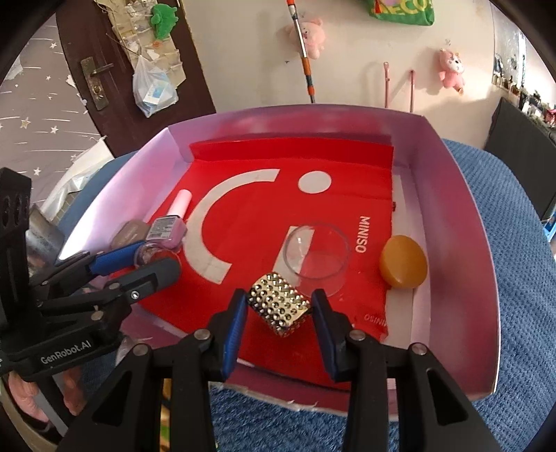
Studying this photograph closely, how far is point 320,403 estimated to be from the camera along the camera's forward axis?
7.6 centimetres

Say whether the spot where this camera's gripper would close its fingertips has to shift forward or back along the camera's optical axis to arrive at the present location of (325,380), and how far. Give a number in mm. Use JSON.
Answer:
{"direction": "back", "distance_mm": 24}

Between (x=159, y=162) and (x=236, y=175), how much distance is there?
0.116 metres

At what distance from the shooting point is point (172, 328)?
5.67 inches

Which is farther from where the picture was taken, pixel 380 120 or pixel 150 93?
pixel 150 93

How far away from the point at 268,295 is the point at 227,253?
7.8 cm

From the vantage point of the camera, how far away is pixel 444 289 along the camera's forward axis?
103 mm

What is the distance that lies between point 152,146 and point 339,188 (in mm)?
238

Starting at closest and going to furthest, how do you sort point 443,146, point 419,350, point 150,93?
point 419,350, point 443,146, point 150,93

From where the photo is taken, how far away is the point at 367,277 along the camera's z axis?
0.140 m

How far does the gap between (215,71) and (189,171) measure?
3.974 feet

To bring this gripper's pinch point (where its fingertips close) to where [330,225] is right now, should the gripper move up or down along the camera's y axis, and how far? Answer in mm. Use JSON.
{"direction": "up", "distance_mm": 50}

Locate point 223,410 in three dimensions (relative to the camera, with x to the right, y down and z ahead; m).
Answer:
(-0.036, 0.111, 0.104)

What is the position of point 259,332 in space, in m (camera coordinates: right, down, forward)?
(-0.013, 0.061, 0.133)

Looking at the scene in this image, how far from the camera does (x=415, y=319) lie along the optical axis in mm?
116

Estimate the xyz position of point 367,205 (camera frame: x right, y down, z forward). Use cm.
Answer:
(7.9, -3.2, 17.5)

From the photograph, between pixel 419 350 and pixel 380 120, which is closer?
pixel 419 350

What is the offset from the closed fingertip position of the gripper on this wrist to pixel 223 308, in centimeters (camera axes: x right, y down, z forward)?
(-4.2, 1.3, 1.9)

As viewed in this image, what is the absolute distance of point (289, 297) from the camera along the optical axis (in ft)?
0.358

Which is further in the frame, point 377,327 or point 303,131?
point 303,131

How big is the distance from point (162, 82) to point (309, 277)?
99.2 cm

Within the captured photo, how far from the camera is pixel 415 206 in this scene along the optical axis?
0.547 feet

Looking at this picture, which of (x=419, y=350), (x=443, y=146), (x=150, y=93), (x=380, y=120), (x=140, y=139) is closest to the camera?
(x=419, y=350)

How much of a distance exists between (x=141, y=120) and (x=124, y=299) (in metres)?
0.992

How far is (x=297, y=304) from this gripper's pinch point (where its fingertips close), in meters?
0.024

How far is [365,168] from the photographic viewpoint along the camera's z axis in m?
0.199

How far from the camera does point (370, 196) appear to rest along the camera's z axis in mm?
179
